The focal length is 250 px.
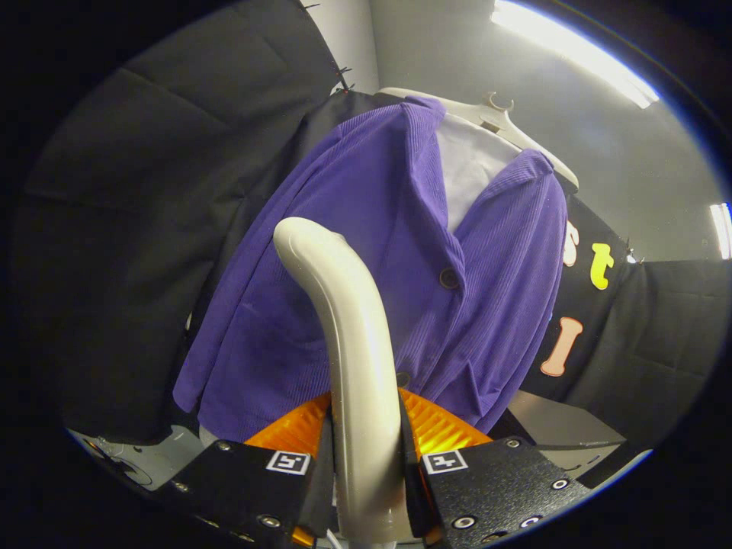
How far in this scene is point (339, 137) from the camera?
264 mm

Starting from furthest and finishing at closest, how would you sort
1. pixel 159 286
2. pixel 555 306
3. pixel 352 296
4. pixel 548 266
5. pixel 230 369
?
1. pixel 555 306
2. pixel 159 286
3. pixel 548 266
4. pixel 230 369
5. pixel 352 296

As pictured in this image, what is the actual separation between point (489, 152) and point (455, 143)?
50 millimetres

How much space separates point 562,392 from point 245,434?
1277 mm

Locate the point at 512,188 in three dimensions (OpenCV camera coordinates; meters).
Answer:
(0.173, -0.119, 0.243)

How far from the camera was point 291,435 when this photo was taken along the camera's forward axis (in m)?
0.081

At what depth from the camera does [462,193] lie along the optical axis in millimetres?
262

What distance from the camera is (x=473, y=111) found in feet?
0.954

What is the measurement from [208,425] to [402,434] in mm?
273

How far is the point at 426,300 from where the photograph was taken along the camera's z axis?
22.7 cm

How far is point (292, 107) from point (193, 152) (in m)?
0.479

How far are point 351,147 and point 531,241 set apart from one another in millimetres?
241

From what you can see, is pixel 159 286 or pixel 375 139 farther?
pixel 159 286

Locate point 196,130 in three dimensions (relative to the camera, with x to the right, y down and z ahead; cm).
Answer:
(-46.4, -46.4, 44.8)

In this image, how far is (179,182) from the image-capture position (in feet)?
1.648

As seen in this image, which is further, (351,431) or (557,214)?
(557,214)

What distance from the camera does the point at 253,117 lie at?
0.613 m

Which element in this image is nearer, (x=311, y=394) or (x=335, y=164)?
(x=311, y=394)

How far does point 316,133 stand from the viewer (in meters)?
0.850

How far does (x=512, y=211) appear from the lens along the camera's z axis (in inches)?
9.68

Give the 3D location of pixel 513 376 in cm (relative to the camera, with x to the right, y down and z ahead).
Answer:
(18.6, 14.5, 25.0)

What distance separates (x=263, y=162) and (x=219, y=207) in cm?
26.1

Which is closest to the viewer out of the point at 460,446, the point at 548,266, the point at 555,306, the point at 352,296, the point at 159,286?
the point at 460,446
